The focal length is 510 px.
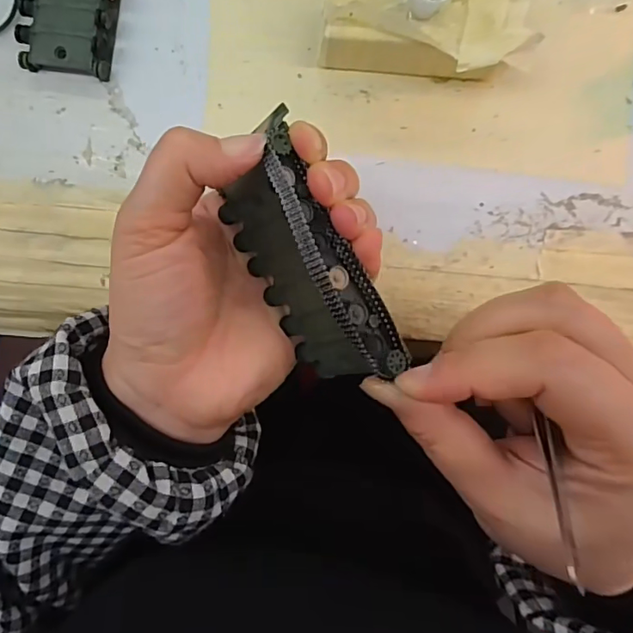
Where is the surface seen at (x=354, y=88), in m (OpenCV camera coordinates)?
(0.016, -0.109, 0.238)

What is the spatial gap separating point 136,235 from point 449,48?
146mm

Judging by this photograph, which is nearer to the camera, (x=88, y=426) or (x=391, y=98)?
(x=88, y=426)

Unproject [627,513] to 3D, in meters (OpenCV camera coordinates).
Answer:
(0.095, 0.060, 0.180)

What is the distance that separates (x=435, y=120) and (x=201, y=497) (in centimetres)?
19.2

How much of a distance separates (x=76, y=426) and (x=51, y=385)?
16mm

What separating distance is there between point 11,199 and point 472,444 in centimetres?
23.0

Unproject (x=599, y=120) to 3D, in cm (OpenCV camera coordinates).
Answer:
(12.5, -9.0, 24.5)

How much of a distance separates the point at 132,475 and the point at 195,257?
7.7 centimetres

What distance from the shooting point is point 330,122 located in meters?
0.238

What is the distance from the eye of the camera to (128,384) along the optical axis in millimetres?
178

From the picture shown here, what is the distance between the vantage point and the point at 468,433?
0.588 feet

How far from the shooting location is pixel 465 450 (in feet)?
0.587

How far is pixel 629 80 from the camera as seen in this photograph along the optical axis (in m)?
0.244

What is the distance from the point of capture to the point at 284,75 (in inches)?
9.31

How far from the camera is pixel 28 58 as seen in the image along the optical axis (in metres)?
0.220

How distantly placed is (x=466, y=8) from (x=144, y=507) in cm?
22.5

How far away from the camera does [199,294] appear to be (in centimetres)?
17.0

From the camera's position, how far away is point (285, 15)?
23.4 centimetres

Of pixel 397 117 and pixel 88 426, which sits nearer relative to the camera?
pixel 88 426

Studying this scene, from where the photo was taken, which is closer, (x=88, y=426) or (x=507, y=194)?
(x=88, y=426)
